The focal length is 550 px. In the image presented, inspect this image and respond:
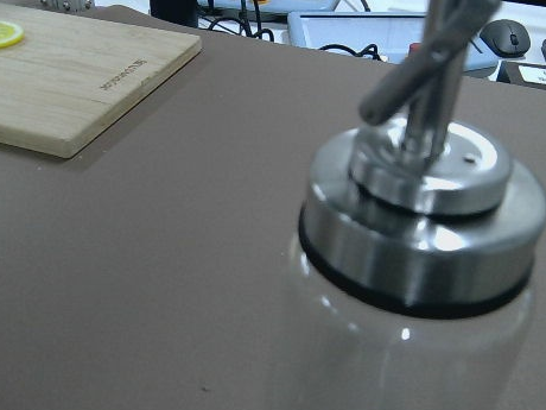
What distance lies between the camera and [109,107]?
1.486 feet

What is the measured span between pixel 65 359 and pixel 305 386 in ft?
0.588

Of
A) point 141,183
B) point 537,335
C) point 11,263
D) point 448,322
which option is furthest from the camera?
point 141,183

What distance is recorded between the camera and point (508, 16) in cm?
106.3

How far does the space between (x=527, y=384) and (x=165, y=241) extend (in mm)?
218

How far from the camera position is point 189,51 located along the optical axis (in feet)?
1.854

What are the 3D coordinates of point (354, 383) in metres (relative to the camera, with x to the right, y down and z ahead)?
(0.018, 0.040, 0.122)

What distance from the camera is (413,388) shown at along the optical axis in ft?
0.382

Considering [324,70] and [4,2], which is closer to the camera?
[324,70]

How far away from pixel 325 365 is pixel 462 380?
2.9cm

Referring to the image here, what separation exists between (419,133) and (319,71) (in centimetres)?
47.2

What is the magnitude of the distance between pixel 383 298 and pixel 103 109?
15.30 inches

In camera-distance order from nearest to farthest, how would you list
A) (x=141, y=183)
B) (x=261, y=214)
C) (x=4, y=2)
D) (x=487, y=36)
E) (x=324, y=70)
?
(x=261, y=214) < (x=141, y=183) < (x=324, y=70) < (x=4, y=2) < (x=487, y=36)

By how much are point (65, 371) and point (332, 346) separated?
19.3cm

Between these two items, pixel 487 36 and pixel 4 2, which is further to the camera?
pixel 487 36

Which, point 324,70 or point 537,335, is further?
point 324,70

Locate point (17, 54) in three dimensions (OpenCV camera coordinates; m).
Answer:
(-0.248, -0.146, 0.533)

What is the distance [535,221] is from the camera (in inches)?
4.27

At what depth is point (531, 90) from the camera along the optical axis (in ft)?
1.794

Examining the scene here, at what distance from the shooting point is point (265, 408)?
0.838 feet

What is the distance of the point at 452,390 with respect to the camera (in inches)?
4.64

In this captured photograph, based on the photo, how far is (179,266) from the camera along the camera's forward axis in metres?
0.329

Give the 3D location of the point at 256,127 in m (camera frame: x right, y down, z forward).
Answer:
(-0.014, -0.066, 0.468)
